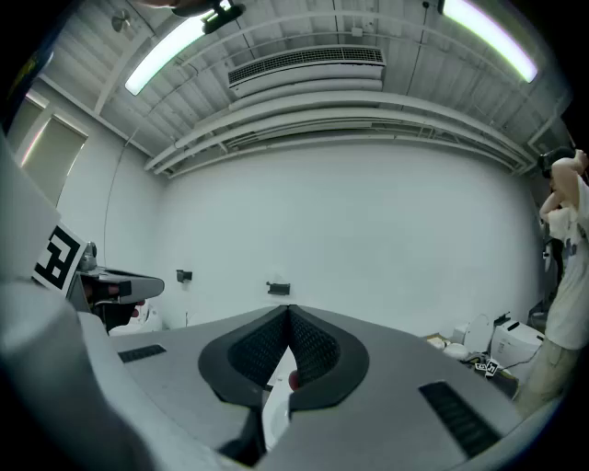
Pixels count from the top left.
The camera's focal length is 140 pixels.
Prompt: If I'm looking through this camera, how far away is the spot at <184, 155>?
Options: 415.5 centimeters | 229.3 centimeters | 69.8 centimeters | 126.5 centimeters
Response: 126.5 centimeters

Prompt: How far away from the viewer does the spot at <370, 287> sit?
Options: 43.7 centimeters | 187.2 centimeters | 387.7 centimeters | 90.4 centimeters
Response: 90.4 centimeters

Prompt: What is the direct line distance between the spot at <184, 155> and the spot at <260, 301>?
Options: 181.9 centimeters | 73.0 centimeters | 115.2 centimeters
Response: 181.9 centimeters

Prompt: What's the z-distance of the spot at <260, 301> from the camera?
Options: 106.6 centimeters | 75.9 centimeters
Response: 106.6 centimeters

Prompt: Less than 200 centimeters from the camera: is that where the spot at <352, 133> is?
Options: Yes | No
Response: Yes

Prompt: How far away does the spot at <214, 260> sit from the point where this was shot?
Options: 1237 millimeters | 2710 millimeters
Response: 1237 millimeters

